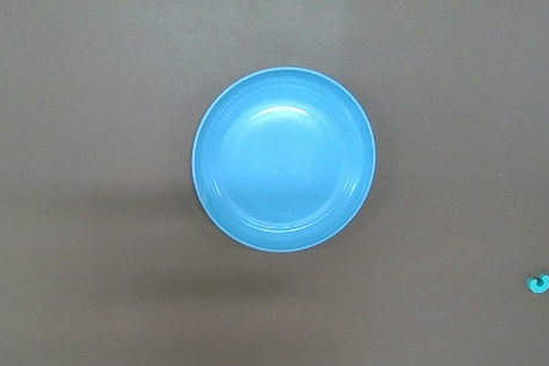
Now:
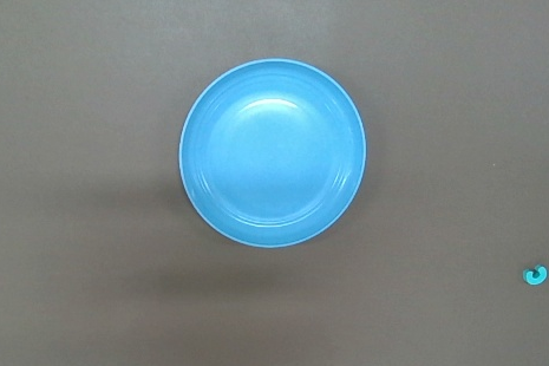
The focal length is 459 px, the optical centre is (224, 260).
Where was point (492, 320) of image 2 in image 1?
[497, 327]
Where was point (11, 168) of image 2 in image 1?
[25, 169]
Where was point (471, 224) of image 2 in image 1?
[477, 233]
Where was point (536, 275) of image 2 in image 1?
[540, 284]
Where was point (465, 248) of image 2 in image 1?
[471, 256]
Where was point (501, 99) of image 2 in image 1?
[508, 110]
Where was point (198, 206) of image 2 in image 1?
[210, 210]
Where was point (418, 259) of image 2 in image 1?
[424, 265]
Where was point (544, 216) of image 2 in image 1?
out of view
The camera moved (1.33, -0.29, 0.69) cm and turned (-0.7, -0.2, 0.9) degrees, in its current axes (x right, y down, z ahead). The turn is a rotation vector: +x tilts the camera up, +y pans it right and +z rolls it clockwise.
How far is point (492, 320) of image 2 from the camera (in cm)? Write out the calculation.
Same point in image 1: (497, 327)
Lens distortion: small
Corrected for the turn = (497, 327) rotated by (0.7, 0.2, -0.9) degrees = (500, 317)
Parallax in x = 500 - 492 = 8 px, too small to triangulate
Estimated depth: about 57.8 cm
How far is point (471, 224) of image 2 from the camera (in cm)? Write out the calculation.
Same point in image 1: (477, 233)
Lens distortion: small
Corrected for the turn = (477, 233) rotated by (0.7, 0.2, -0.9) degrees = (479, 223)
Parallax in x = 479 - 471 = 8 px, too small to triangulate
Estimated depth: about 53.5 cm
